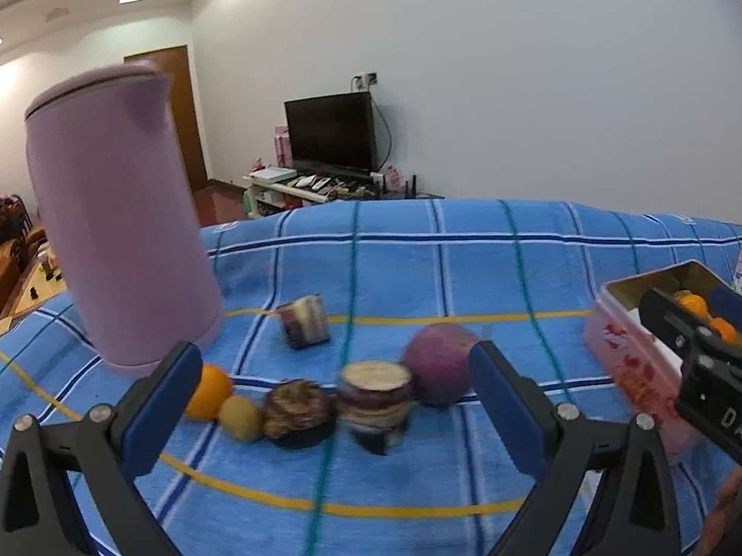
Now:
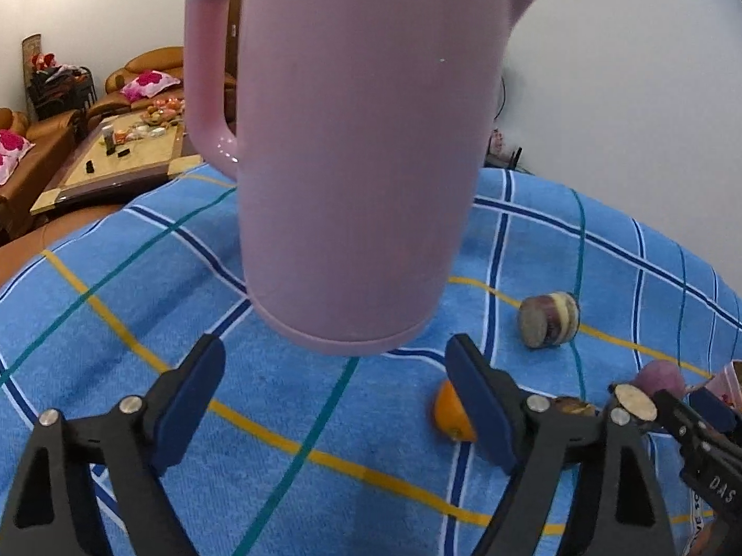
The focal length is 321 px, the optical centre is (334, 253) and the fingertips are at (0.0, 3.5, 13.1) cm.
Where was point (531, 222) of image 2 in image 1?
[300, 246]
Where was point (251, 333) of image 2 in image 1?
[98, 372]
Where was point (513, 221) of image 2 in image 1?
[285, 250]
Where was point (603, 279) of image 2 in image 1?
[387, 268]
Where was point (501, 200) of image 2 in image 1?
[273, 238]
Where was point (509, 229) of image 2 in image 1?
[282, 258]
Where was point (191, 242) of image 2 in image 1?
[67, 324]
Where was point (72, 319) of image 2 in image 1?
[0, 378]
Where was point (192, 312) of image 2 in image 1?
[67, 365]
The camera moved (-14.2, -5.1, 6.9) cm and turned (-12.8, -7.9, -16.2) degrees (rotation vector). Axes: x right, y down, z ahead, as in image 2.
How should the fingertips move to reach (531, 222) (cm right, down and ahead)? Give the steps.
In image 1: (300, 246)
Lens distortion: too large to triangulate
Estimated depth ≈ 23.0 cm
Right of the camera ≈ 16.4 cm
Down from the camera ≈ -2.5 cm
From the fingertips = (right, down, depth) − fingertips = (16.4, -2.5, 23.0) − (0.0, 3.5, 13.1) = (16.4, -6.0, 9.9) cm
If I closed now, would that point be between the fingertips? no
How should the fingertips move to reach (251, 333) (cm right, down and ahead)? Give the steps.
In image 1: (98, 372)
Lens distortion: too large to triangulate
Estimated depth ≈ 18.1 cm
Right of the camera ≈ -4.9 cm
Down from the camera ≈ 4.7 cm
From the fingertips = (right, down, depth) − fingertips = (-4.9, 4.7, 18.1) − (0.0, 3.5, 13.1) = (-4.9, 1.2, 5.0) cm
If I closed now, would that point be between the fingertips? no
